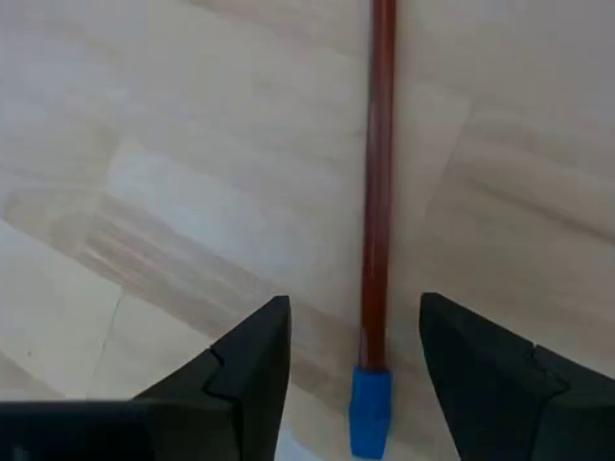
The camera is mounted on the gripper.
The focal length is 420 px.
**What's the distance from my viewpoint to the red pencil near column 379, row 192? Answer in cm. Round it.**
12 centimeters.

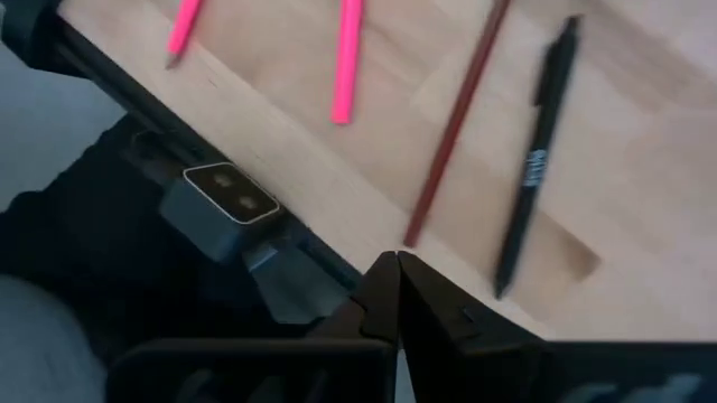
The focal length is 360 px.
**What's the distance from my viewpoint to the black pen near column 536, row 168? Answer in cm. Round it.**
18 centimeters.

